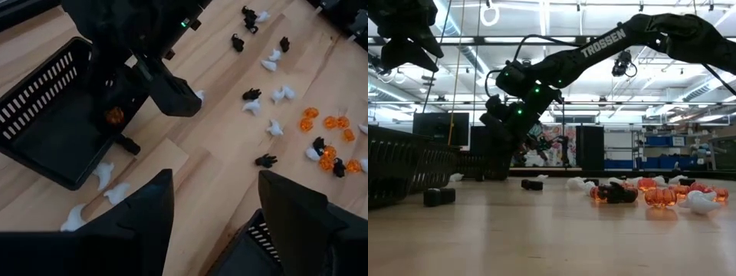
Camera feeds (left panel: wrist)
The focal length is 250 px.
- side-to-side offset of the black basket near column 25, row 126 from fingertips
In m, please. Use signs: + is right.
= -0.211
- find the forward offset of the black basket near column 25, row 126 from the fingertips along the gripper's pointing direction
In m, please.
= 0.174
